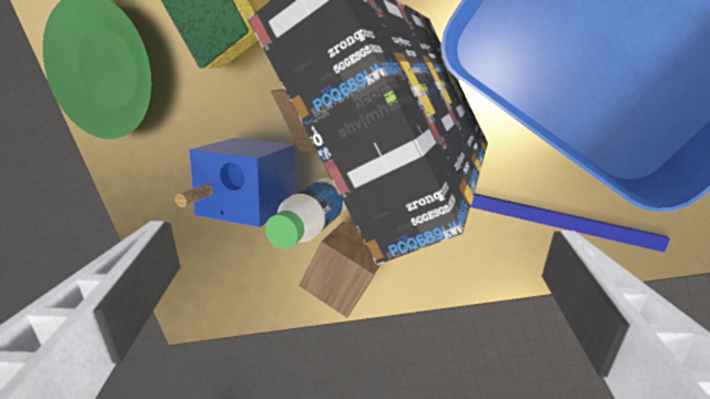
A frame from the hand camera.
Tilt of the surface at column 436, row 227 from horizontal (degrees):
0
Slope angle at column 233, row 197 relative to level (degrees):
0
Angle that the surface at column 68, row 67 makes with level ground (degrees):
27
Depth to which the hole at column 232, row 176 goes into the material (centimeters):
1.2
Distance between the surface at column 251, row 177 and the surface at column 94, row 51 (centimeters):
27.5
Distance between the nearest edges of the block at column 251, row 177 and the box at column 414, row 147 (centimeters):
13.2
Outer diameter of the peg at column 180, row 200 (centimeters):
1.2
